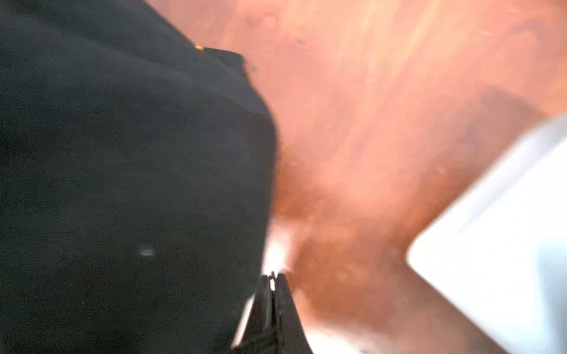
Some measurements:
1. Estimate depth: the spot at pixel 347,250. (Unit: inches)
~4.2 inches
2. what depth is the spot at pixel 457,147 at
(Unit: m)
~0.099 meters
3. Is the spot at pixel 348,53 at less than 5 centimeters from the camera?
No
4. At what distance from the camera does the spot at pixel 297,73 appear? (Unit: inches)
~4.7 inches
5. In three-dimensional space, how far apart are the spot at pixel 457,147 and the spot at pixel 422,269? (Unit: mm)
~59 millimeters
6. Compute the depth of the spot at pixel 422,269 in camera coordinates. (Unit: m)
~0.099 meters
